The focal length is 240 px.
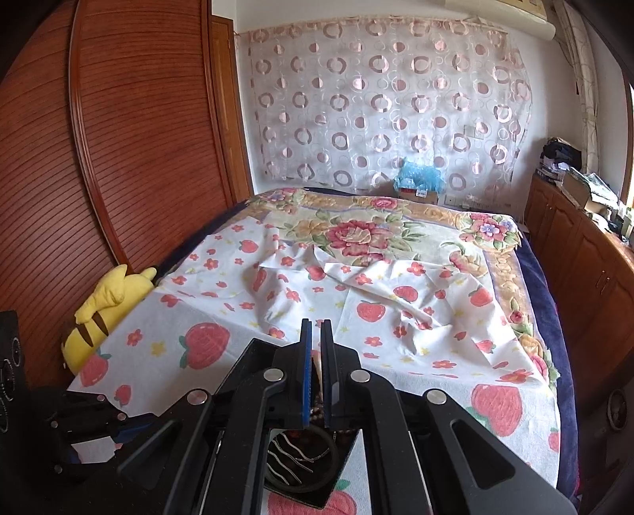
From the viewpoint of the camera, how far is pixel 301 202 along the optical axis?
126.5 centimetres

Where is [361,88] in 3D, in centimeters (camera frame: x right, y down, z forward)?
(33.9, -131.6, 142.9)

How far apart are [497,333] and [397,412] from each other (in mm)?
581

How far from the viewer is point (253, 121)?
184.9 centimetres

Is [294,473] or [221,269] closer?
[294,473]

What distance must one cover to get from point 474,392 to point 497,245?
0.946 metres

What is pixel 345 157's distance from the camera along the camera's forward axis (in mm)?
1814

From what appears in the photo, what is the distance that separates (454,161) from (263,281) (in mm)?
1664

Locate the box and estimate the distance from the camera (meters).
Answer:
[300, 463], 0.167 meters

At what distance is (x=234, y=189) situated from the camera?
50.50 inches

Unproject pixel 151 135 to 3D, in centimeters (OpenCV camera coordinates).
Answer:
(-65.0, -52.0, 69.7)

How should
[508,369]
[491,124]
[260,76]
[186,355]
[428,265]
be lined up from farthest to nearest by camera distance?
[260,76], [491,124], [428,265], [508,369], [186,355]

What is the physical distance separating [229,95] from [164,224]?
1474 mm

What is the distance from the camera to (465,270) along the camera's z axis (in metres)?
0.778

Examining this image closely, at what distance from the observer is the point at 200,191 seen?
3.449 ft

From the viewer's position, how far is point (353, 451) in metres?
0.183

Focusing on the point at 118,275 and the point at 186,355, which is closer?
the point at 186,355

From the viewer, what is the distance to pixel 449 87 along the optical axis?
3.874 ft
